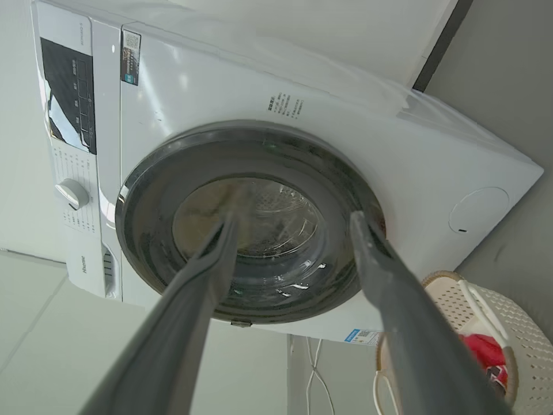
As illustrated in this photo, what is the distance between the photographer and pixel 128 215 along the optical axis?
19.04 inches

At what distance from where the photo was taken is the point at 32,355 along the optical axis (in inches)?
41.69

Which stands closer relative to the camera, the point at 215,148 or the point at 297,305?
the point at 215,148

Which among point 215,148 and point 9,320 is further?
point 9,320

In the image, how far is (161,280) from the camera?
1.947ft

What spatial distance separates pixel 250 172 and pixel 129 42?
0.749 feet

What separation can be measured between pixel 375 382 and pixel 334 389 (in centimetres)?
59.8

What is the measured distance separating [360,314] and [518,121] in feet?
1.858

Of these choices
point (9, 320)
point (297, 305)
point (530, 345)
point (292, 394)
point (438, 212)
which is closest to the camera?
point (530, 345)

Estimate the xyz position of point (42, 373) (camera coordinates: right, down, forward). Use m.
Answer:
(-0.844, 0.599, 1.027)

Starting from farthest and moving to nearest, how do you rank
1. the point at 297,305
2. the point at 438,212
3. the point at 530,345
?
the point at 297,305, the point at 438,212, the point at 530,345

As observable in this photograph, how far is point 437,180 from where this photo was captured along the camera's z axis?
1.556 ft

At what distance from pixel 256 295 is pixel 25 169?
106.3 centimetres

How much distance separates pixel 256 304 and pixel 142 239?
0.939 feet

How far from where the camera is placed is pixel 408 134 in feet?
1.394

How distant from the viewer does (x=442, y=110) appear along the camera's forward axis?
62.2cm

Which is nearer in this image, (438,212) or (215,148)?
(215,148)

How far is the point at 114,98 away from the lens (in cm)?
40.7

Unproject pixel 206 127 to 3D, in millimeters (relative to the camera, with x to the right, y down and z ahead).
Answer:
(-99, -112, 403)

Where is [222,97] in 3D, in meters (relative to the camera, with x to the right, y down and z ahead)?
(-0.076, -0.154, 0.399)

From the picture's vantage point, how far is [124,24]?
0.354m

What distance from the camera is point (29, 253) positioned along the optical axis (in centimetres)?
135.2

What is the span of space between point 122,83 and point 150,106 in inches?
1.72
